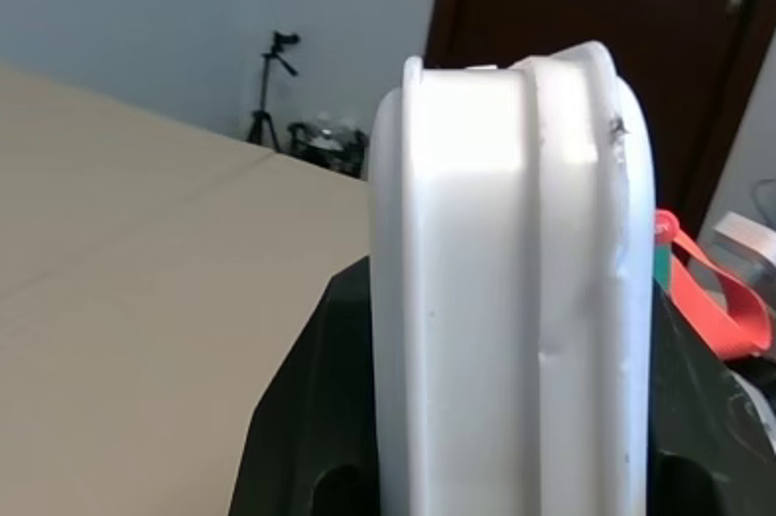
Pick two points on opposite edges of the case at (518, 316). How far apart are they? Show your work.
True size ≈ 2.7 cm
Edge pixels: (373, 319), (651, 314)
Size in pixels = √((651 − 373)² + (319 − 314)²) = 278 px
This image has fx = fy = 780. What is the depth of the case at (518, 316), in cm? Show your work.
Depth = focal length × true size ÷ size in pixels = 780 × 2.7 ÷ 278 = 7.6 cm
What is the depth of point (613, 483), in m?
0.074
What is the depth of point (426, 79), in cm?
7.9
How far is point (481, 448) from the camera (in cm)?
7.6
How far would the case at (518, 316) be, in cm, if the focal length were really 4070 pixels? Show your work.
Depth = focal length × true size ÷ size in pixels = 4070 × 2.7 ÷ 278 = 39.5 cm
